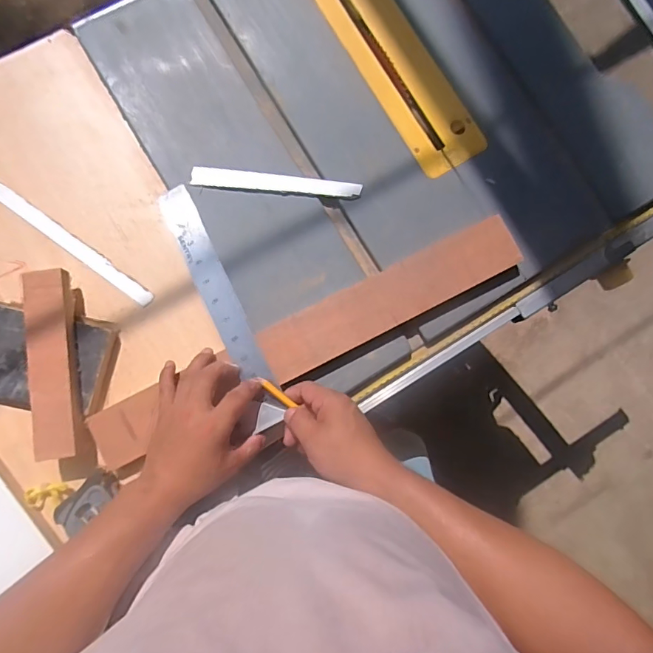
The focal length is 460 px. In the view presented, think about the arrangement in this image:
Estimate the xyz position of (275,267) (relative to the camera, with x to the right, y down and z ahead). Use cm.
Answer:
(-6.3, -7.2, 55.4)

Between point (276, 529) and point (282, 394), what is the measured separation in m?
0.20

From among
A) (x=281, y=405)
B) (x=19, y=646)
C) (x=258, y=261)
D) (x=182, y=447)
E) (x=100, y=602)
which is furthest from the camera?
(x=258, y=261)

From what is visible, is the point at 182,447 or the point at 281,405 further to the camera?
the point at 281,405

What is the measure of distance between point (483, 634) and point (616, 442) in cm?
136.5

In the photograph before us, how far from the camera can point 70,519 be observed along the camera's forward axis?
47.6cm

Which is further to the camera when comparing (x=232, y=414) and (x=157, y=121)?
(x=157, y=121)

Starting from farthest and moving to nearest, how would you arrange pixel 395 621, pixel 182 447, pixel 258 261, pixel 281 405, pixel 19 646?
pixel 258 261 > pixel 281 405 > pixel 182 447 > pixel 19 646 > pixel 395 621

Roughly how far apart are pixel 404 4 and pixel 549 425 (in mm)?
1184

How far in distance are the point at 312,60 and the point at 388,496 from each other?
1.801 feet

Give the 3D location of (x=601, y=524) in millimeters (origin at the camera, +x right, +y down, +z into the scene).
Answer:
(777, 558, 1285)

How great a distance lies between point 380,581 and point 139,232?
0.47m

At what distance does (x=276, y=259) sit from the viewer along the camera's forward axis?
21.94 inches

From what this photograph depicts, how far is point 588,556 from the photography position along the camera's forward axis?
1.26 m

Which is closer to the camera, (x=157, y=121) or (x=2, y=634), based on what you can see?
(x=2, y=634)

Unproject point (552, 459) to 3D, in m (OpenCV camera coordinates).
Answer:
(0.660, 0.388, 1.331)

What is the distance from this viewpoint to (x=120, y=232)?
1.812 ft

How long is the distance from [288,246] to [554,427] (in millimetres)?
1154

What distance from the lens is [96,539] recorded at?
0.40 metres

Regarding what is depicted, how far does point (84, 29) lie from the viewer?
22.68 inches

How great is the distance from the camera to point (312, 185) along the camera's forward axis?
0.57m

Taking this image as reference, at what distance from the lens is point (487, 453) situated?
1.36m

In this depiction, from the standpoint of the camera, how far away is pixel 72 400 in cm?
49.3
